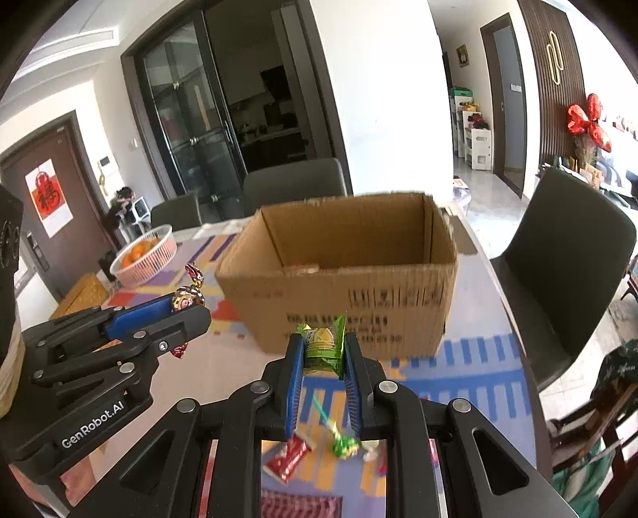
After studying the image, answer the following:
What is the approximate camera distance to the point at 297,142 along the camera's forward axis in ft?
9.96

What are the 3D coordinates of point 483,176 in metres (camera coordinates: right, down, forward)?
(2.109, -1.284, 2.524)

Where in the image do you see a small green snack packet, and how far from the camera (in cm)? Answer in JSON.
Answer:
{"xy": [324, 348], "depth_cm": 10.0}

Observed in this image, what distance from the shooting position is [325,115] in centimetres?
115.9

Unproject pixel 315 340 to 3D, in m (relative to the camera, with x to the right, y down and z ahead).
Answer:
(-0.003, 0.029, 0.104)

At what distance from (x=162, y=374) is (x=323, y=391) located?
27.7cm

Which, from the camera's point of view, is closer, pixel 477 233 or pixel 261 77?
pixel 477 233

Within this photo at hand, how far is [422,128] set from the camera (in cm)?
105.3

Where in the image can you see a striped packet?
[299,506]

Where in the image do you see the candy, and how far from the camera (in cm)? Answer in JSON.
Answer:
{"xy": [188, 297], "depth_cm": 13.6}

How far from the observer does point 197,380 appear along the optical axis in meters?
0.31

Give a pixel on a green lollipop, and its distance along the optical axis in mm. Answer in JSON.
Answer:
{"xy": [343, 442], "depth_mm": 197}

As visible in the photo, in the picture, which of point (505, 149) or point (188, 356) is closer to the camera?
point (188, 356)

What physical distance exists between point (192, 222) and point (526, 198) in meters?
2.84

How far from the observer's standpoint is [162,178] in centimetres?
162.5

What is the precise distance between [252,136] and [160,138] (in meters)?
2.04

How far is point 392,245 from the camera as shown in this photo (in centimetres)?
33.4

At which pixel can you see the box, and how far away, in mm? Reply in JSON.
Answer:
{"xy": [359, 295], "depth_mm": 208}

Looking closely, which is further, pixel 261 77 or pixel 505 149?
pixel 261 77

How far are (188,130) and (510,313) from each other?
2.06m

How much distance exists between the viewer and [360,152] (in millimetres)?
1220

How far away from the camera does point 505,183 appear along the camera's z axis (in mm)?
2289
